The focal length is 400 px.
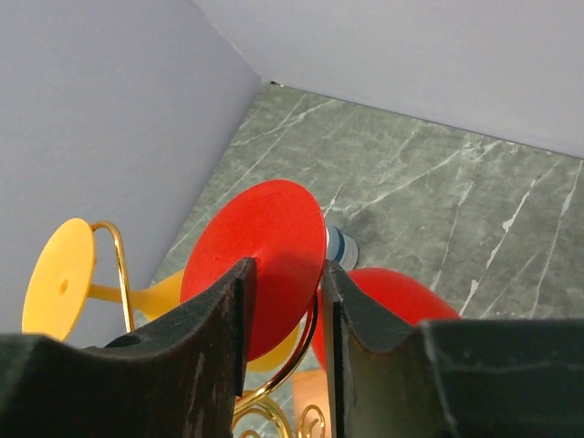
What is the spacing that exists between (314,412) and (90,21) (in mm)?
592

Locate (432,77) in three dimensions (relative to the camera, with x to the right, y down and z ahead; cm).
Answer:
(15.5, -15.5, 42.7)

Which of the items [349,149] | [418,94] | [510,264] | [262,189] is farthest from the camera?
[349,149]

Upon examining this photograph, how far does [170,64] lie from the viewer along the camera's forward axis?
0.646 m

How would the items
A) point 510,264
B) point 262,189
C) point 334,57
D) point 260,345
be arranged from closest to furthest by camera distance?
point 260,345, point 262,189, point 510,264, point 334,57

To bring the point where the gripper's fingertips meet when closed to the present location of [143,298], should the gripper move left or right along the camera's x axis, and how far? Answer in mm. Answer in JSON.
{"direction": "left", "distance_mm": 93}

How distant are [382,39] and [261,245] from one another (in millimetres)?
343

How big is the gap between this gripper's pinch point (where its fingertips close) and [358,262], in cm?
36.5

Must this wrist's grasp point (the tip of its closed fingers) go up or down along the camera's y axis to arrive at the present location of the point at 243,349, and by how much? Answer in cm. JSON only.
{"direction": "down", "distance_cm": 1.9}

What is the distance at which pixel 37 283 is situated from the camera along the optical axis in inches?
9.12

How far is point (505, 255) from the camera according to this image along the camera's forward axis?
0.402m

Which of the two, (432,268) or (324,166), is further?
(324,166)

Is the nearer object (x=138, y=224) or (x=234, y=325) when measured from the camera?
(x=234, y=325)

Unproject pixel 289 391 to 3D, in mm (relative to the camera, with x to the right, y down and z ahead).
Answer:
(-3, 217, 499)

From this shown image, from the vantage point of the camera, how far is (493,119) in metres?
0.431

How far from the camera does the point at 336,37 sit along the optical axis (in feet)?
1.536

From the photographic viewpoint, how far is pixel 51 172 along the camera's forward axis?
0.591 meters

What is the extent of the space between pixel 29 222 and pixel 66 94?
0.197m

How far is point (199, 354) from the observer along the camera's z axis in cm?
6.6

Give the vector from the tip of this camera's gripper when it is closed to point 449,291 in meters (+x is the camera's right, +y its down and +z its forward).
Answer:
(0.172, 0.061, 0.274)

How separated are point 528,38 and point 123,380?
36.1cm

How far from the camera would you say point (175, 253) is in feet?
2.398

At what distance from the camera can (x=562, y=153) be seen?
15.81 inches

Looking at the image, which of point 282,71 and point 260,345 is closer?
point 260,345

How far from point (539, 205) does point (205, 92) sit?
1.817 ft

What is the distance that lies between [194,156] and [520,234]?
55.1 centimetres

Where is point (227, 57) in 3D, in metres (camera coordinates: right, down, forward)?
(-0.115, -0.289, 0.708)
